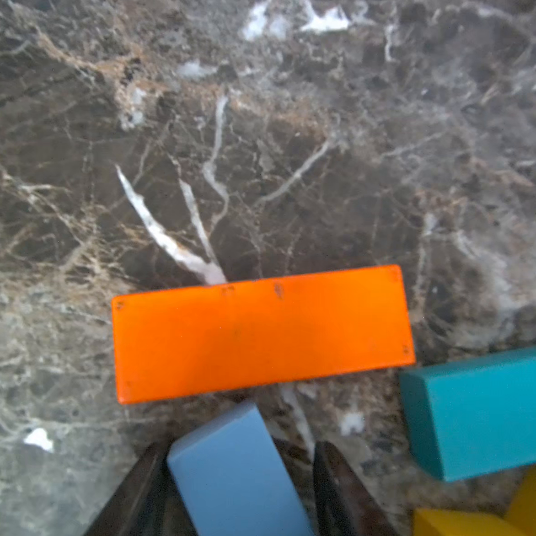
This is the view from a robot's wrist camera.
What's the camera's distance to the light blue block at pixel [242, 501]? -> The light blue block at pixel [242, 501] sits about 80 mm away.
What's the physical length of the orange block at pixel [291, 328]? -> I'd say 88 mm.
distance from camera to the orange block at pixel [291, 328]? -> Looks like 92 mm.
